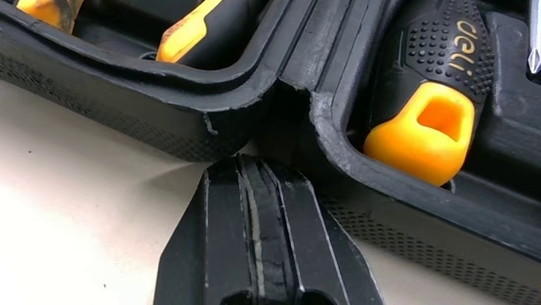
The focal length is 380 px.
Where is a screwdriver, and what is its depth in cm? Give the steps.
Pixel: (434, 85)
Opposite edges: (387, 34), (492, 75)
Apparent size = sqrt((492 - 387)^2 + (75 - 34)^2) = 113 px
True size: about 2.7 cm
Depth = focal length * true size / apparent size = 380 * 2.7 / 113 = 9.1 cm
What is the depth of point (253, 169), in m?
0.08
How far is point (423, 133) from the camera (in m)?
0.08
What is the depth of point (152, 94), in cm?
7.2
